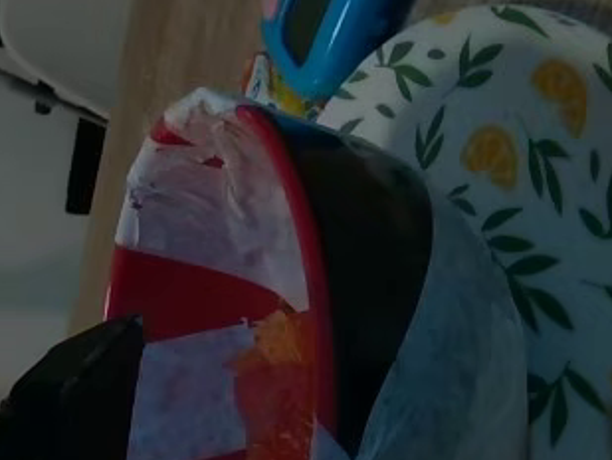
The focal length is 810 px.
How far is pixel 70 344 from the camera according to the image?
100 millimetres

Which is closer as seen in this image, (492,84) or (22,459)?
(22,459)

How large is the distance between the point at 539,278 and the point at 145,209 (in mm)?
98

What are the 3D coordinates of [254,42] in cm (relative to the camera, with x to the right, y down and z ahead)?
(-2.3, -8.5, 37.1)

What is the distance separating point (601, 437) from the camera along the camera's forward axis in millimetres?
152

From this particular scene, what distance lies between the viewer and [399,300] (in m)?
0.125

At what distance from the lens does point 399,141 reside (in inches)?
9.03

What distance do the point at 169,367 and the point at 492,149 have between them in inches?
3.98

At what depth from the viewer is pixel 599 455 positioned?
0.152 m

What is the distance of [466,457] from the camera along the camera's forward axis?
0.132 metres

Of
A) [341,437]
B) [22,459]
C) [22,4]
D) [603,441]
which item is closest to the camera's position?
[22,459]

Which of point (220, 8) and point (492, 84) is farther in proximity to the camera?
point (220, 8)

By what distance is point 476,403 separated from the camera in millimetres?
134

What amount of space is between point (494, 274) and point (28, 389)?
92mm

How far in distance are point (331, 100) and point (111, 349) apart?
0.178m

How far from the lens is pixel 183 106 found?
0.571ft

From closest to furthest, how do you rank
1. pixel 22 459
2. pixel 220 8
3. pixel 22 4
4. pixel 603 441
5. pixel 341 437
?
1. pixel 22 459
2. pixel 341 437
3. pixel 603 441
4. pixel 220 8
5. pixel 22 4

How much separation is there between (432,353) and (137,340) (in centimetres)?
4.6

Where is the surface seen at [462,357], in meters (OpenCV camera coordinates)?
(0.026, 0.021, 0.132)

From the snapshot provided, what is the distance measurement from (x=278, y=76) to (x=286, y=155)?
0.589 feet

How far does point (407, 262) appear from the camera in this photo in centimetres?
13.0

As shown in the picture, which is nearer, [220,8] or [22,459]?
[22,459]

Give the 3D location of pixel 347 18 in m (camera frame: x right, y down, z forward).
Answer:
(0.013, -0.067, 0.258)
